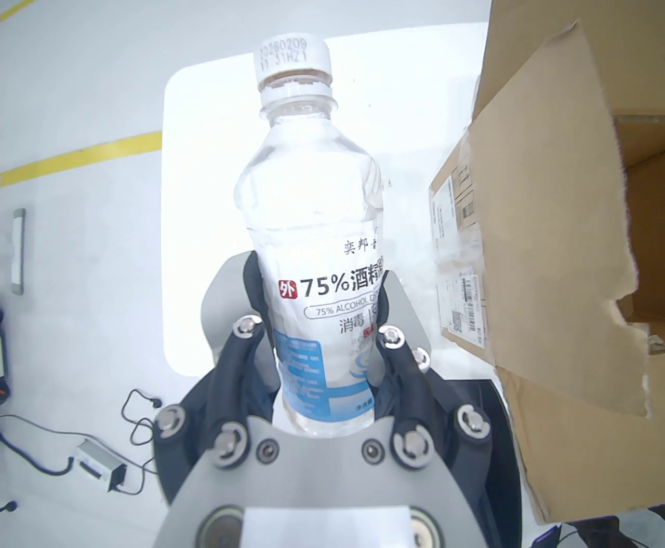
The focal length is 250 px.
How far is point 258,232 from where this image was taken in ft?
0.32

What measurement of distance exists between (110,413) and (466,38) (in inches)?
71.59

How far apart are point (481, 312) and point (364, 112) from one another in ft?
1.20

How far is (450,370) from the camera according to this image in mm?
379

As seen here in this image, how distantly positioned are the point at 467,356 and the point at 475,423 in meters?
0.36

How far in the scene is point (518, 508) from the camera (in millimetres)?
571

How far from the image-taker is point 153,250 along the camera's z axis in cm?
112.4

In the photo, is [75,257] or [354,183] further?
[75,257]

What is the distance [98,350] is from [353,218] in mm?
1575

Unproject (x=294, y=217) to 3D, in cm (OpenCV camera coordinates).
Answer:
(-1.1, -2.1, 9.0)

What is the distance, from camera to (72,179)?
1.20 meters

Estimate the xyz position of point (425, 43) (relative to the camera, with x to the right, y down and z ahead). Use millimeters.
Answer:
(172, -397, 396)

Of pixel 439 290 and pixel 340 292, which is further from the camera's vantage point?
pixel 439 290

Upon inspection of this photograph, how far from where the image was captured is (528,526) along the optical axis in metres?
0.57

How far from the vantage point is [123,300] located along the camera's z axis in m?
1.14

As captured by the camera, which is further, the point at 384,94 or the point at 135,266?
the point at 135,266

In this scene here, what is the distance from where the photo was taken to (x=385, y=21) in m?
1.03

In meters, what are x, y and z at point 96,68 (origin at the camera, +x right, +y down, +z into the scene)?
(-1.248, -1.138, 1.210)

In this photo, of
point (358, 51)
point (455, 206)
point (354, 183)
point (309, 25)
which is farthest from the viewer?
point (309, 25)

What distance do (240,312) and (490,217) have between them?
0.22 metres

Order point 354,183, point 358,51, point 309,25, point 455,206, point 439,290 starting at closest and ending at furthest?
point 354,183 → point 455,206 → point 439,290 → point 358,51 → point 309,25

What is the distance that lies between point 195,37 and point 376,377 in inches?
68.35

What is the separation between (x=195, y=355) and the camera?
17.30 inches
